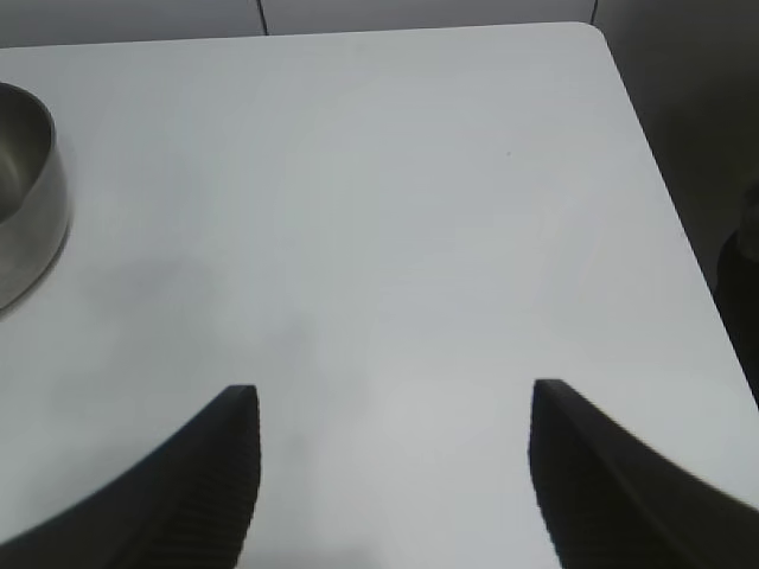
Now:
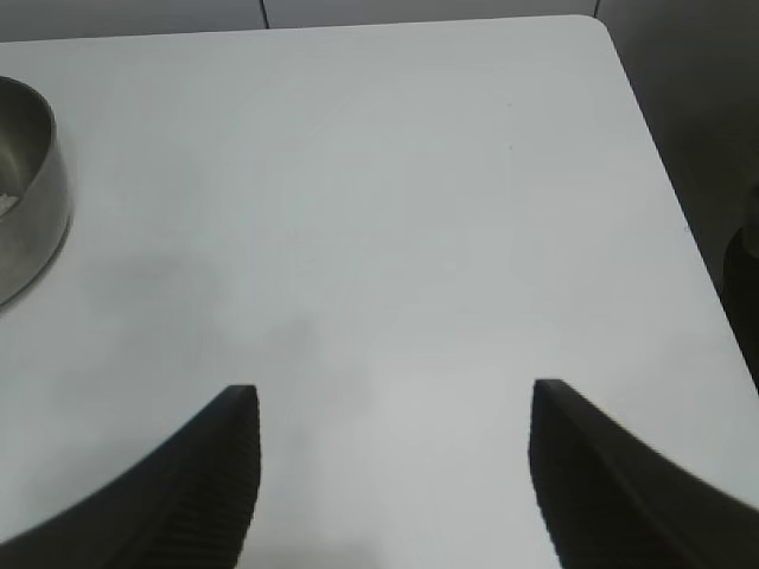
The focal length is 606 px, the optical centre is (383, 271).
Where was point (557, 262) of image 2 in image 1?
[555, 266]
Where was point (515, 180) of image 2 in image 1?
[513, 185]
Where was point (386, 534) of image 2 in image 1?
[384, 537]
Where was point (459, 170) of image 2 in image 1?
[457, 174]
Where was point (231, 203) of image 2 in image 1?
[230, 208]
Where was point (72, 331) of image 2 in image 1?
[71, 336]
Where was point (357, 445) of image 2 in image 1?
[356, 448]
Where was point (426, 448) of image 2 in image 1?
[424, 452]
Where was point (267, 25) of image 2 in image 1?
[266, 32]
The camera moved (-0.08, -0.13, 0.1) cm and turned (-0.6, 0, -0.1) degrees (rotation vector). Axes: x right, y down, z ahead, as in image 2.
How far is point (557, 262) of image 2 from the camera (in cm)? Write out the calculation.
In image 1: (555, 266)
Lens distortion: small
Without the rotation = (555, 266) rotated by (0.6, 0, 0.1) degrees = (555, 260)
Disparity in x = 555 - 557 = -2 px, too small to triangulate
Depth by eye: about 42.7 cm
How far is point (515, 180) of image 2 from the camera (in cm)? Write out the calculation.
In image 1: (513, 185)
Lens distortion: small
Without the rotation = (513, 185) rotated by (0.6, 0, 0.1) degrees = (513, 179)
Disparity in x = 513 - 515 = -2 px, too small to triangulate
Depth by eye: about 48.1 cm
